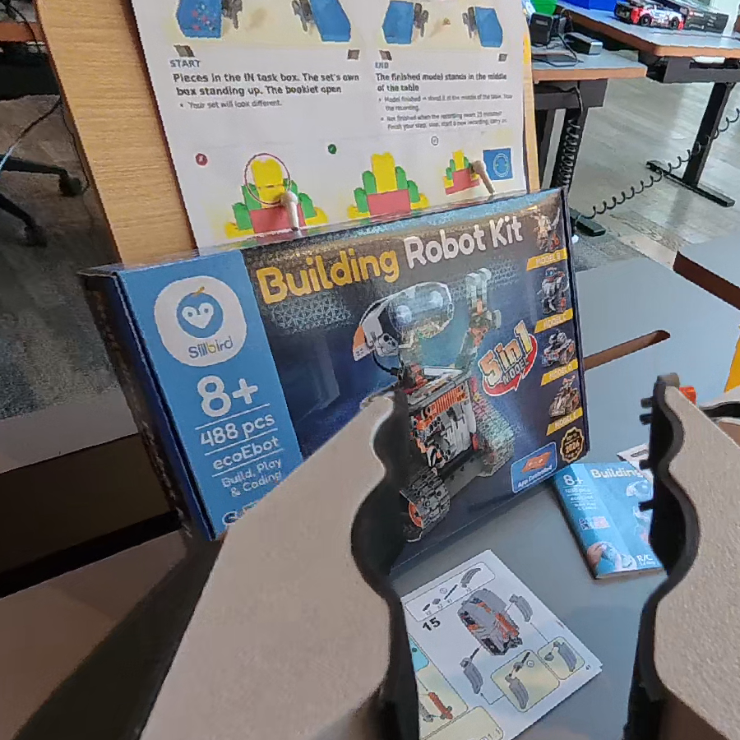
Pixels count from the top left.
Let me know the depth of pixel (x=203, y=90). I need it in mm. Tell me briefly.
Depth: 436 mm.
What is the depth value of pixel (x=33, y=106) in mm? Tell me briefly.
That's 3397 mm.
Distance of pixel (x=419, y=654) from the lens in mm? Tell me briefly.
I'd say 421 mm.
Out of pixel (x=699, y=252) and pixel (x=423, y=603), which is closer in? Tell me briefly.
pixel (x=423, y=603)
